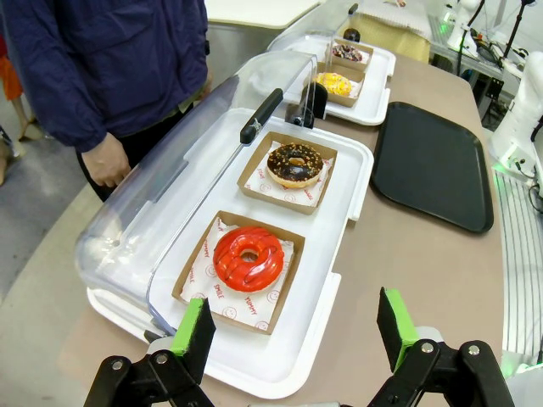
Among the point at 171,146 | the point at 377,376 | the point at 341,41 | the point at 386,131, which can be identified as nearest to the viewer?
the point at 171,146

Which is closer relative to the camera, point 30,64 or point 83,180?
point 30,64

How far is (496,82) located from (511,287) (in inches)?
61.92

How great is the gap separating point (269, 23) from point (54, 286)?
1503mm

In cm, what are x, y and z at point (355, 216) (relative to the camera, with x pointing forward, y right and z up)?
(45.1, 12.7, -1.3)

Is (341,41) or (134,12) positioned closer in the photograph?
(134,12)

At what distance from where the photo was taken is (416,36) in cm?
148.1

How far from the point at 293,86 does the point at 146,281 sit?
298mm

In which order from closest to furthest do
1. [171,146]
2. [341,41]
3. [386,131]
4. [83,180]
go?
[171,146] → [386,131] → [341,41] → [83,180]

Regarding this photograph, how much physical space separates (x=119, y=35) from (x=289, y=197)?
1.380ft

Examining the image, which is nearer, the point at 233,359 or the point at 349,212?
the point at 233,359

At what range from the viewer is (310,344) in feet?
1.08

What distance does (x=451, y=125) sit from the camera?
2.187 feet

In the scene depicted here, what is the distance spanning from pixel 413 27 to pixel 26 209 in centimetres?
256.1

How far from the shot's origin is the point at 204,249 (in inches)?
16.11

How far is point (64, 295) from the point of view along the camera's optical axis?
116.8 cm

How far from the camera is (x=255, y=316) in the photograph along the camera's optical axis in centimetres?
37.1

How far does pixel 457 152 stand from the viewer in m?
0.61

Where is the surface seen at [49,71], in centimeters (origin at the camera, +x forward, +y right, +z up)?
(37.0, -35.9, 22.1)

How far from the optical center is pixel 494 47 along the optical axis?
1.59m

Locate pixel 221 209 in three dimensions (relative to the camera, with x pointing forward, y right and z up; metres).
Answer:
(0.474, -0.077, -0.001)

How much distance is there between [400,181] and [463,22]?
5.621ft

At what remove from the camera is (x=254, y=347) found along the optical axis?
0.35m
